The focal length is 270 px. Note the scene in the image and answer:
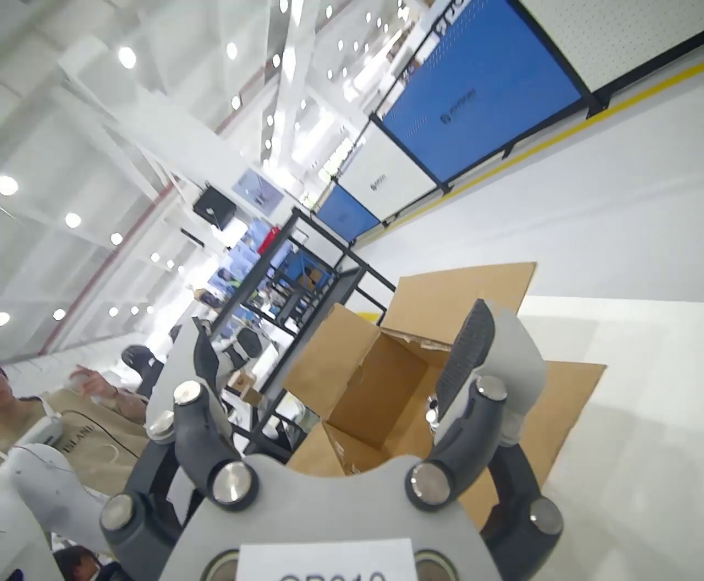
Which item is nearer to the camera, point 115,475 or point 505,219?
point 115,475

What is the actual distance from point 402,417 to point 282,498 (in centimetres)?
58.4

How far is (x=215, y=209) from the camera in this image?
10.580ft

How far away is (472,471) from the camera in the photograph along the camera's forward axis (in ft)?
0.204

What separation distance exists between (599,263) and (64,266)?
5.785 meters

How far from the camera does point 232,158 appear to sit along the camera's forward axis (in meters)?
3.099

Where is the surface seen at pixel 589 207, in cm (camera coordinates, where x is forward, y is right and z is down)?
(123.6, 120.4, -40.9)

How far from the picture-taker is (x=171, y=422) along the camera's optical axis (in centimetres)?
7.4

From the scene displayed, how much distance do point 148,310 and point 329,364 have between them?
550.1 centimetres

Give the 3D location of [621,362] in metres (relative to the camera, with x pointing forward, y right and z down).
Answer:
(0.314, 0.349, 0.090)

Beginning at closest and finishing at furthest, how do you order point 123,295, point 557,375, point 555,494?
point 555,494 < point 557,375 < point 123,295

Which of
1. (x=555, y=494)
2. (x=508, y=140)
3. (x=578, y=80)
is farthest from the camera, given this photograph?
(x=508, y=140)

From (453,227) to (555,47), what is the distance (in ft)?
4.402

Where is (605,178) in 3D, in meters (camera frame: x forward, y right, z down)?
(1.242, 1.319, -0.569)

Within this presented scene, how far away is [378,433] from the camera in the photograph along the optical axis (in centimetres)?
56.4

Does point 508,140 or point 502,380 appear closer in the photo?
point 502,380

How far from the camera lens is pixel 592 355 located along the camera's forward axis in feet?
1.142

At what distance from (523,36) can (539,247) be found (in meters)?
1.387

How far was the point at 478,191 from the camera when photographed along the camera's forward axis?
92.53 inches

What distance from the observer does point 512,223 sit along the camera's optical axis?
167.4cm

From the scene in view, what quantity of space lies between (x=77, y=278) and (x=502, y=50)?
5.951 meters

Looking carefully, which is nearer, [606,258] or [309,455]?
[309,455]

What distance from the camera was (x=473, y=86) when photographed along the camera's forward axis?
193.4 cm
